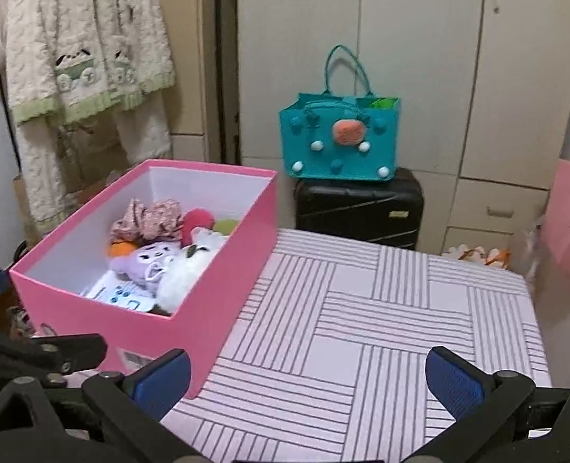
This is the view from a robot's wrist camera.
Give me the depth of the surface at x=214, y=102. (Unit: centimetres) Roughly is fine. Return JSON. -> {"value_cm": 137}
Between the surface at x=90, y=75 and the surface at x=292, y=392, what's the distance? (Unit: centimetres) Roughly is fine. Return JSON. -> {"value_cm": 98}
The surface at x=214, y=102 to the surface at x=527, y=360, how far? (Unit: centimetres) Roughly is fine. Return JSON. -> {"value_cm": 130}
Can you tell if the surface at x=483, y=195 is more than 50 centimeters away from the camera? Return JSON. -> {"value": true}
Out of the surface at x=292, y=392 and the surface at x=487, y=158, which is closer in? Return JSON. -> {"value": "surface at x=292, y=392"}
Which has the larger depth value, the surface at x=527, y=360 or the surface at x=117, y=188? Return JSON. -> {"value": "surface at x=117, y=188"}
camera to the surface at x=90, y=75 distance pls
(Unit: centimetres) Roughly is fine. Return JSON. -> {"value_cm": 93}
